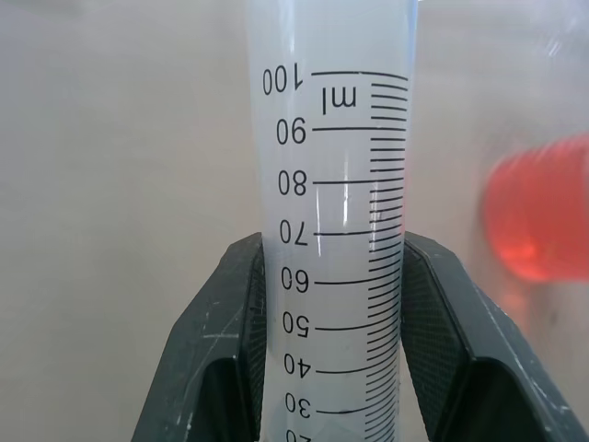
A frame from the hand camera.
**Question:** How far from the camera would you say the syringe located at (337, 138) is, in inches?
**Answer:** Close to 2.9 inches.

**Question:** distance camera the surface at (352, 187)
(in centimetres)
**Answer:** 7.5 centimetres or so.

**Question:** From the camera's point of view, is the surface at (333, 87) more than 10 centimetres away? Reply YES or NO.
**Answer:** NO

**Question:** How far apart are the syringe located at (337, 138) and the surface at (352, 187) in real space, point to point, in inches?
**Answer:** Best guess: 0.4 inches.

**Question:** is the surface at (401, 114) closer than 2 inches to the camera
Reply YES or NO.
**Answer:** NO

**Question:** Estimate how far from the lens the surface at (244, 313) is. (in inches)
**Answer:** Roughly 2.7 inches from the viewpoint.

